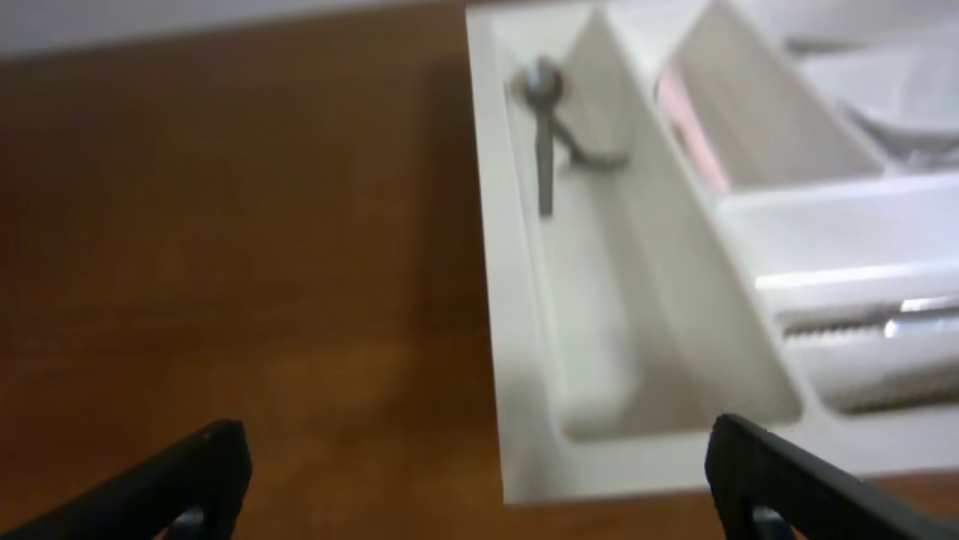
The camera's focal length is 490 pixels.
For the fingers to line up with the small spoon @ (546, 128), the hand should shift 4.5 cm to the right.
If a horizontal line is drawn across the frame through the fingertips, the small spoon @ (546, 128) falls above it.
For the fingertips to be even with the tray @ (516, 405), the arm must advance 4.8 cm.
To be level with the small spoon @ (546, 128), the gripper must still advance 27.1 cm.
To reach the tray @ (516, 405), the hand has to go right.
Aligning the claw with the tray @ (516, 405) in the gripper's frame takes 1.2 cm to the right and 3.3 cm down.
